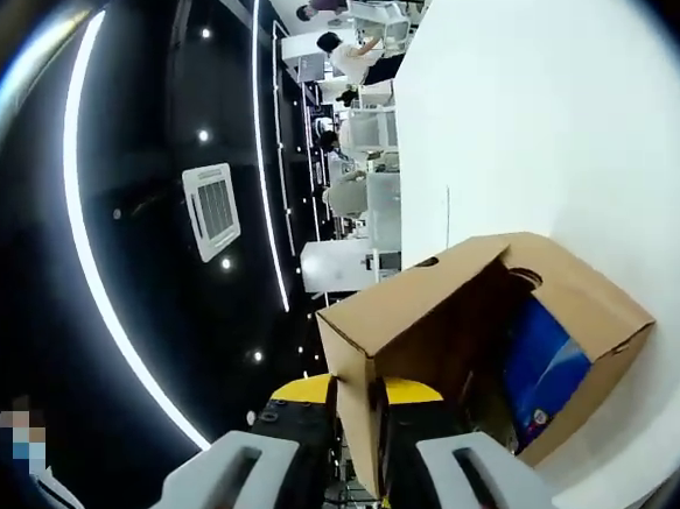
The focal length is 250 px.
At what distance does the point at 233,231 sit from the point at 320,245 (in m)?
3.56

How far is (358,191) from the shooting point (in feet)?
9.20

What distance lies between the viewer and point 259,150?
412.4 cm

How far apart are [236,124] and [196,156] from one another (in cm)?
123.9

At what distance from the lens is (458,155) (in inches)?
15.61

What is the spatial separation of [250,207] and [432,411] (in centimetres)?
418.0

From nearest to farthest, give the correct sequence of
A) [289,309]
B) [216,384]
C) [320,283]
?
[216,384], [289,309], [320,283]

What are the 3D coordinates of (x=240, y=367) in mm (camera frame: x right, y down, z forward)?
(-1434, 1600, 3047)

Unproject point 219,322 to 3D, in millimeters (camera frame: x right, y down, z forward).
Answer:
(-1542, 845, 2790)

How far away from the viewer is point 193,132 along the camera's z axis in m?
2.47

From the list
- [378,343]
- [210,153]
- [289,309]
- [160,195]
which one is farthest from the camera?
[289,309]

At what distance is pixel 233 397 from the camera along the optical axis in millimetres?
2711

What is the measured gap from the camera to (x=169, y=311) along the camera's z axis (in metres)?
1.99

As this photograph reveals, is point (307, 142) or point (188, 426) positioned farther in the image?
point (307, 142)

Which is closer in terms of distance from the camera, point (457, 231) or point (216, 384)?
point (457, 231)

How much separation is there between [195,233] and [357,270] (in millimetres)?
4293

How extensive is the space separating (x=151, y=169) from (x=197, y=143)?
36.42 inches

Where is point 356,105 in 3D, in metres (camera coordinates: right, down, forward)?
(0.376, -3.682, 5.237)

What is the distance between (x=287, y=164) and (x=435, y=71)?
5.90 meters

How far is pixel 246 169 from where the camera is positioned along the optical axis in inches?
148.68

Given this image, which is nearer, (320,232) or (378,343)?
(378,343)

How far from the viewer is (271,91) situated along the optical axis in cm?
479.3

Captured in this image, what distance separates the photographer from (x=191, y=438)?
56.01 inches
